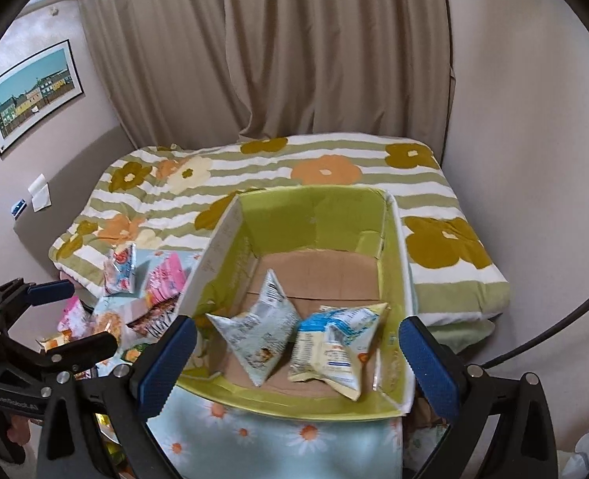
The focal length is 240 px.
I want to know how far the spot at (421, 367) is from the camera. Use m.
0.079
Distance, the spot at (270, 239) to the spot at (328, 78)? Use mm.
1094
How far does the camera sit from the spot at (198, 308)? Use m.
0.284
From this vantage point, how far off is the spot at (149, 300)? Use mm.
355
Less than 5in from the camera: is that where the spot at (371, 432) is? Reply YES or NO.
NO
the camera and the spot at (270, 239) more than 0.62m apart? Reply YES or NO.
NO
